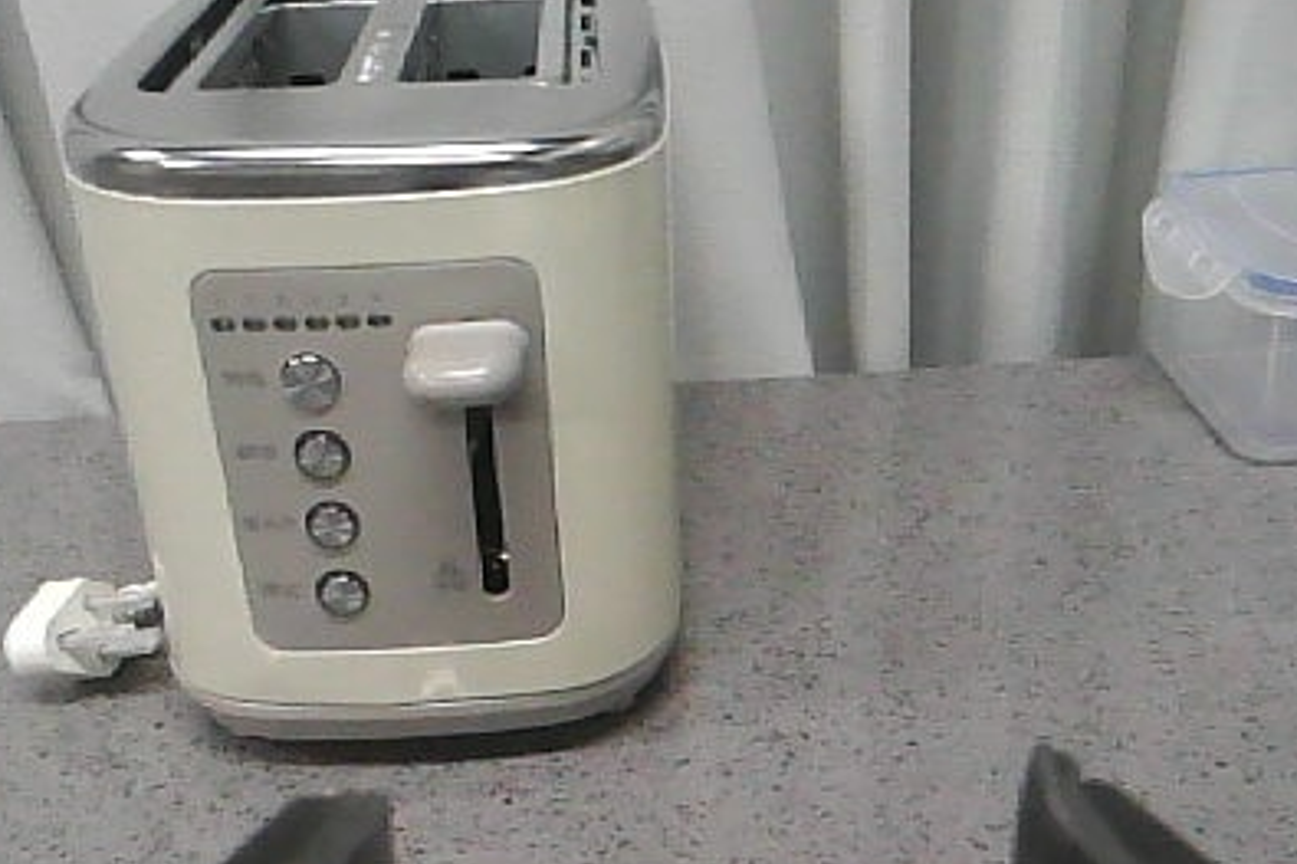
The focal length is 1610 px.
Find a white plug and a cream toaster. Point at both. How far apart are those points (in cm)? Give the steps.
White plug: at (73, 629), depth ≈ 48.6 cm
Cream toaster: at (372, 185), depth ≈ 37.3 cm
Difference across the image ≈ 15.7 cm
Depth difference = 48.6 - 37.3 = 11.3 cm
Total distance = √(difference across the image² + depth difference²) = √(15.7² + 11.3²) = 19.3 cm
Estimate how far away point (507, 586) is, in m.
0.430
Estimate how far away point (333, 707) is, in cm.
44.5
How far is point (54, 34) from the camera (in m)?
0.593
